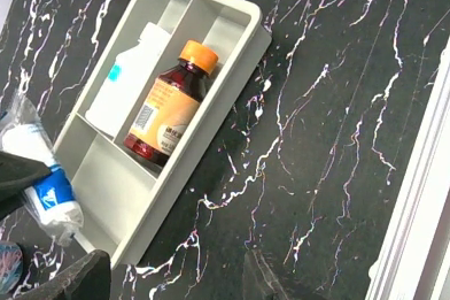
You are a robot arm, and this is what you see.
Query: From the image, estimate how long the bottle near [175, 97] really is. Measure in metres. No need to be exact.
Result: 0.10
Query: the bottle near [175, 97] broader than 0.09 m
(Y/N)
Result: N.
